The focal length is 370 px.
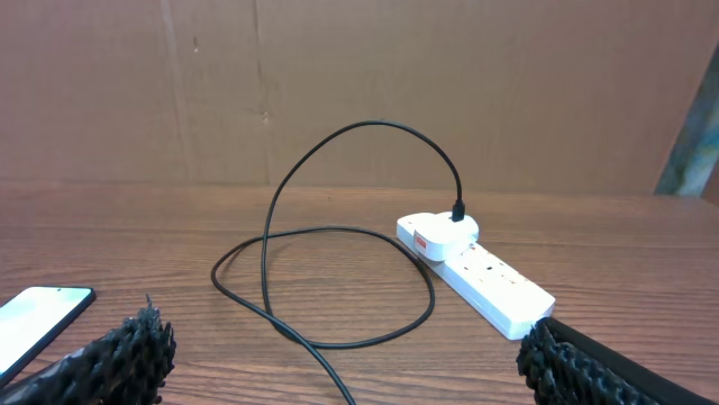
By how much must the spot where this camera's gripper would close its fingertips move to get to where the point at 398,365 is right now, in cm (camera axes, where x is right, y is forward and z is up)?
(3.5, 20.6, -10.1)

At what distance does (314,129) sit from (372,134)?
0.10 m

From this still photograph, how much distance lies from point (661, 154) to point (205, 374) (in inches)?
28.12

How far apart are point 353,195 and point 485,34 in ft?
1.02

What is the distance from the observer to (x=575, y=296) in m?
0.38

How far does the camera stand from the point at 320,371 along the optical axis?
0.29 metres

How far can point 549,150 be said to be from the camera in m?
0.59

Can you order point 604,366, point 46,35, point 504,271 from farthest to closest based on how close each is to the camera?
point 46,35 > point 504,271 > point 604,366

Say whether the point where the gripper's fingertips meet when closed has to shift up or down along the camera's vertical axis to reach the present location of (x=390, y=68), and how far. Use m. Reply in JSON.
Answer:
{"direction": "up", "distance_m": 0.236}

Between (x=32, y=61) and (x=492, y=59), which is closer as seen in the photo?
(x=492, y=59)

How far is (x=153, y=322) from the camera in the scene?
8.6 centimetres

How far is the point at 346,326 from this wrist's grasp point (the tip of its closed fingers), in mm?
258

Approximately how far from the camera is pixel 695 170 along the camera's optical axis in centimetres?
59.2

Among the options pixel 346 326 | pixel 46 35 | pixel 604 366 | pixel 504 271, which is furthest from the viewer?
pixel 46 35

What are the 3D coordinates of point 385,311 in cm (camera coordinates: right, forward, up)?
(2.9, 35.8, -10.8)

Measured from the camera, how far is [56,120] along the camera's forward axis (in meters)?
0.61

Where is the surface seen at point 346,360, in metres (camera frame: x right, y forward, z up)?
(-0.008, 0.305, -0.134)

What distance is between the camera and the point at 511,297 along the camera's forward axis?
1.109 ft

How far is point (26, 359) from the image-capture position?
0.30 meters

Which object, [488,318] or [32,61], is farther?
[32,61]

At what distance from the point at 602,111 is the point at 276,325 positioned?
22.41 inches

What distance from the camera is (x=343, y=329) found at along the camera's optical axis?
0.34m

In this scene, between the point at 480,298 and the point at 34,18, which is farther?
the point at 34,18

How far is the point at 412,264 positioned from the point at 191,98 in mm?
440

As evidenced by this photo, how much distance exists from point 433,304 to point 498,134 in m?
0.34

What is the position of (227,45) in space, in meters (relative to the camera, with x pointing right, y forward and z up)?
(-0.196, 0.551, 0.236)

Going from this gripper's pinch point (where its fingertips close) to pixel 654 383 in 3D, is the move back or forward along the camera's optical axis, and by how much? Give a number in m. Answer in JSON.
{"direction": "back", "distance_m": 0.032}
